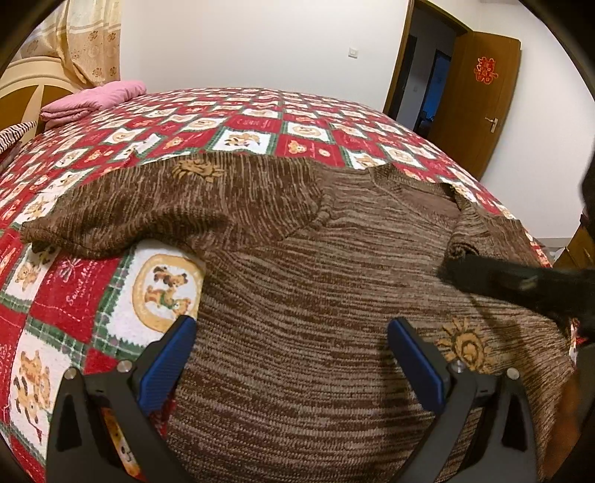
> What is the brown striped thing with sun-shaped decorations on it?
A knit sweater
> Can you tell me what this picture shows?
A gripper with blue pads reaches towards a brown knit sweater spread on a bed with a red, white and green patchwork-patterned cover, with an open door in the background.
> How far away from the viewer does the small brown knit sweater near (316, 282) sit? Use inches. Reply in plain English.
From the look of it, the small brown knit sweater near (316, 282) is 5.0 in from the camera.
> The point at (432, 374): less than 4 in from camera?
yes
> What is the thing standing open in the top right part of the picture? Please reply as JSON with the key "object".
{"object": "wooden door"}
